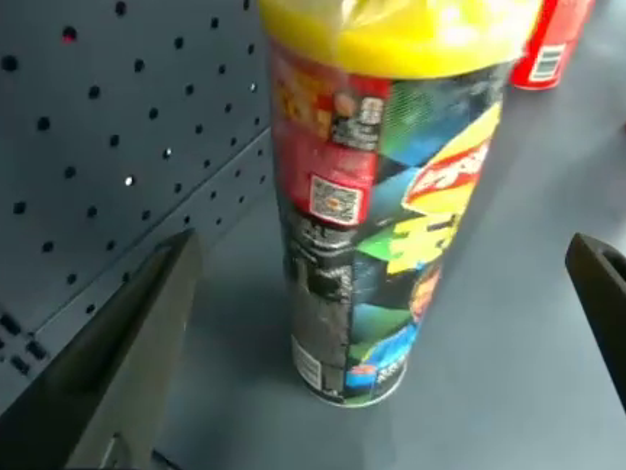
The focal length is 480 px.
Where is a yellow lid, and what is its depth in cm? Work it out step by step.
Position in the image: (386, 38)
Opposite edges: (274, 39), (526, 39)
Apparent size = 526 - 274 = 252 px
Physical size ≈ 6.1 cm
Depth = focal length * physical size / apparent size = 480 * 6.1 / 252 = 11.6 cm
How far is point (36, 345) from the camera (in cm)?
23.9
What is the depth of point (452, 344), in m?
0.290
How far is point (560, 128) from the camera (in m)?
0.428
